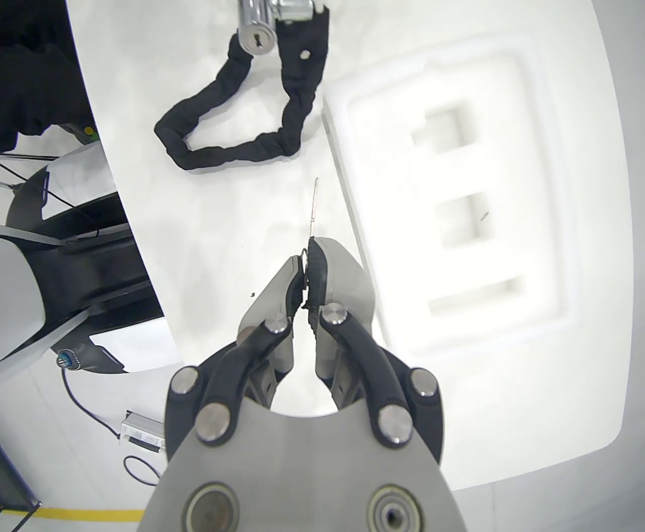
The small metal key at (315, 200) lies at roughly 27.6 cm from the camera.
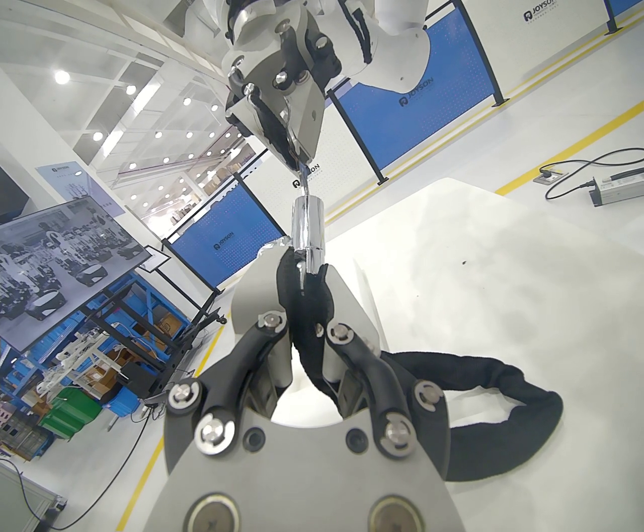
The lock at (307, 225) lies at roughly 13.4 cm from the camera.
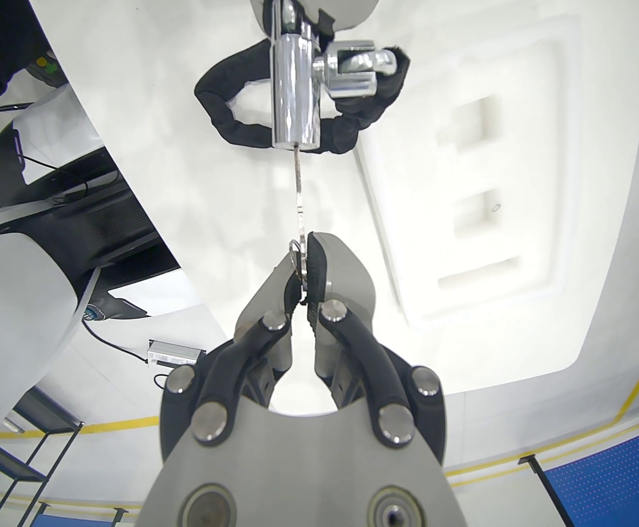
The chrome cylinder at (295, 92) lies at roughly 8.2 cm from the camera.
